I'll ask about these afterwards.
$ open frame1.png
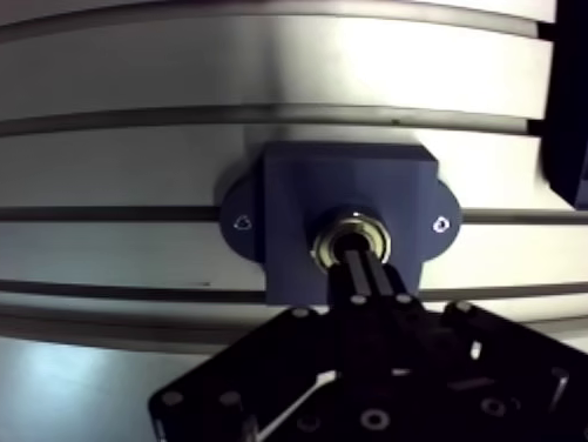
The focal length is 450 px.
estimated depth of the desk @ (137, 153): 20.6 centimetres
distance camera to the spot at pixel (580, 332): 25.2 centimetres
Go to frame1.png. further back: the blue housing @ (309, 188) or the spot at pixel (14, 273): the spot at pixel (14, 273)
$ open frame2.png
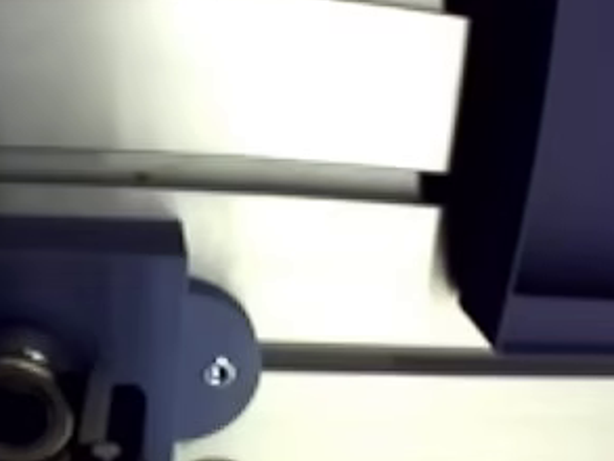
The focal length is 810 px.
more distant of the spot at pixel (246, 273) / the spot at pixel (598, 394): the spot at pixel (598, 394)
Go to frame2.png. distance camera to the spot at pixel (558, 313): 19.5 centimetres
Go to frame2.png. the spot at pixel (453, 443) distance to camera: 23.8 centimetres
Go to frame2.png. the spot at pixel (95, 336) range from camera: 17.7 centimetres
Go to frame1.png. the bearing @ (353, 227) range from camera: 18.9 centimetres
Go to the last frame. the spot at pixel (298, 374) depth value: 21.9 centimetres
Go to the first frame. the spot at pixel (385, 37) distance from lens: 18.5 centimetres
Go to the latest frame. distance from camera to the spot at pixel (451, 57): 19.7 centimetres
